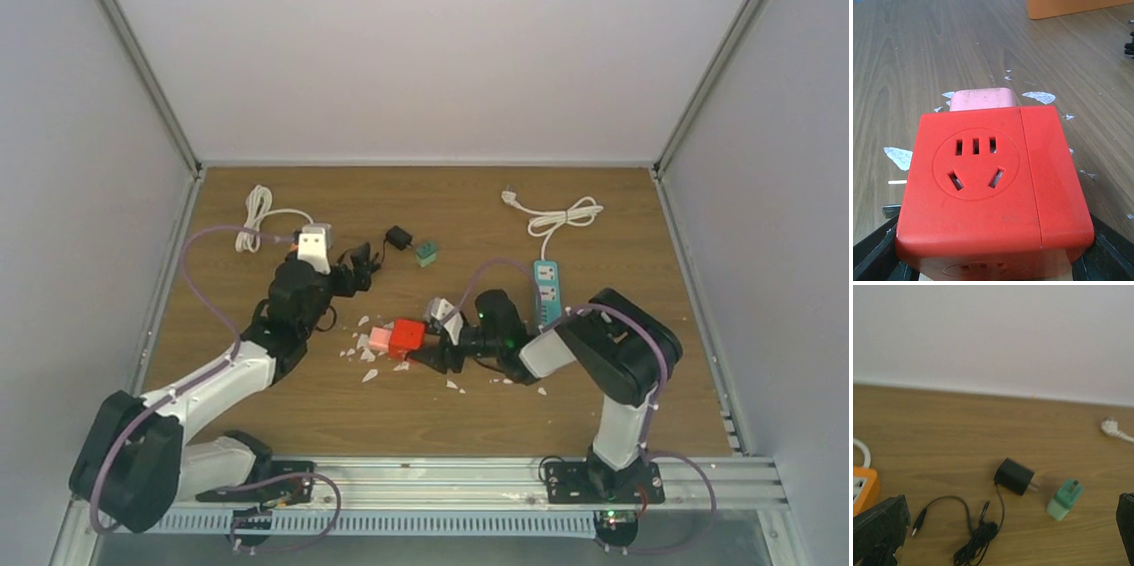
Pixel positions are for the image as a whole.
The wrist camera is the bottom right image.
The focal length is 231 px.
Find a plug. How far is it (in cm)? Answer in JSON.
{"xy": [1065, 500], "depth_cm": 29.3}
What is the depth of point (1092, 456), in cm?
44.2
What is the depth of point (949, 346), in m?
0.446
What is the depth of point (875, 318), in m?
0.385
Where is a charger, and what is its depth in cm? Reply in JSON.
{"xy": [1015, 477], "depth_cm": 31.9}
